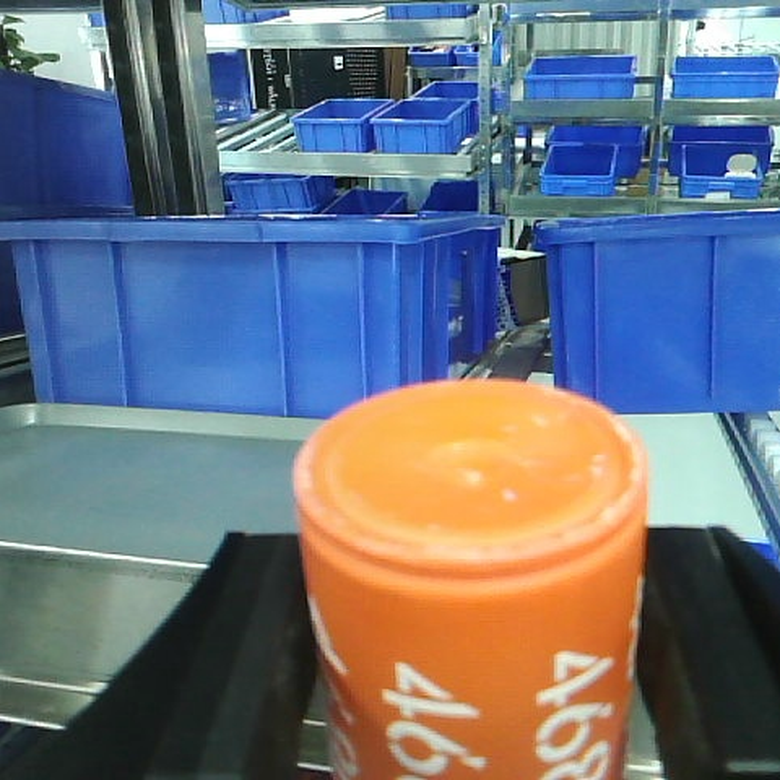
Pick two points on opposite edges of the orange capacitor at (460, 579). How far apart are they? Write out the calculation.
Physical size ≈ 4.0 cm
Opposite edges: (304, 579), (642, 579)
Size in the image = 642 − 304 = 338 px
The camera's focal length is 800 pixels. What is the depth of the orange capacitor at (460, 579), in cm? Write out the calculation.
Depth = focal length × physical size / size in the image = 800 × 4.0 / 338 = 9.5 cm
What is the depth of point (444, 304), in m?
0.692
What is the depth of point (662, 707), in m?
0.095
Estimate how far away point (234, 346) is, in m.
0.631
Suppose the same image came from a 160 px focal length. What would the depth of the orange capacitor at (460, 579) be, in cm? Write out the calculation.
Depth = focal length × physical size / size in the image = 160 × 4.0 / 338 = 1.9 cm
